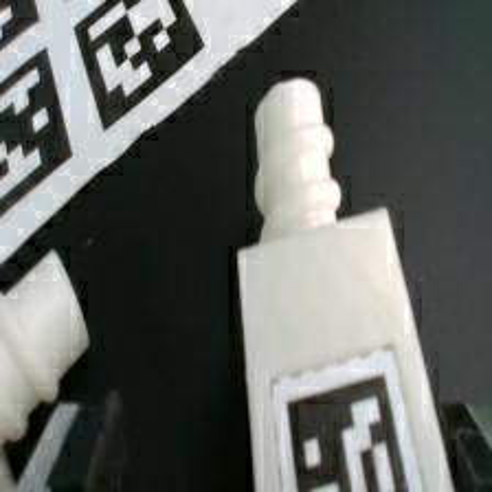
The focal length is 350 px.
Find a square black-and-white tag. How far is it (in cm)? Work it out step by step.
Position in the image: (343, 427)
Opposite edges: (279, 445), (406, 419)
Size in pixels = sqrt((406 - 279)**2 + (445 - 419)**2) = 130 px
Actual size ~ 2.5 cm
Distance = focal length * actual size / size in pixels = 350 * 2.5 / 130 = 6.7 cm
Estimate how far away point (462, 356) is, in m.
0.102
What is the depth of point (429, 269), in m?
0.112
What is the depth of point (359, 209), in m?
0.121
